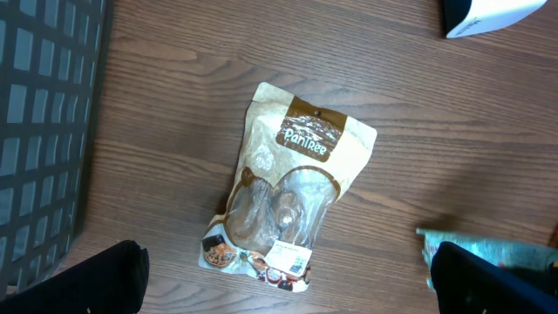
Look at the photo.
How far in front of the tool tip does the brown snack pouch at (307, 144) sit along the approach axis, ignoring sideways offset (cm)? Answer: 23.5
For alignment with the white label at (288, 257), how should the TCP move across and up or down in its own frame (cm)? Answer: right: 1.0; down: 17.6
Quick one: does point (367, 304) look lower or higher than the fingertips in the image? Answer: lower
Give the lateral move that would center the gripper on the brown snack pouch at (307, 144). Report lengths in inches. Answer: right: 1.3
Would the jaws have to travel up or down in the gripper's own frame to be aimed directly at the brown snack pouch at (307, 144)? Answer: down
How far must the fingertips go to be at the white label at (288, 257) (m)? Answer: 0.247
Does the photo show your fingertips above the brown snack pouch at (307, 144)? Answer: no
